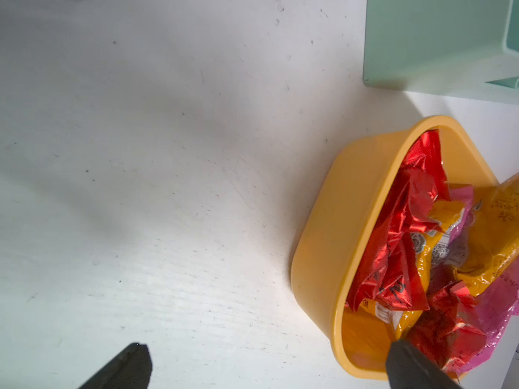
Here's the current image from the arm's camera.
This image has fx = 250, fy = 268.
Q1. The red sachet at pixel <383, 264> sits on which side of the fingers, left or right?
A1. right

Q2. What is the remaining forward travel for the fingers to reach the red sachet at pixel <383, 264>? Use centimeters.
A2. 5 centimeters

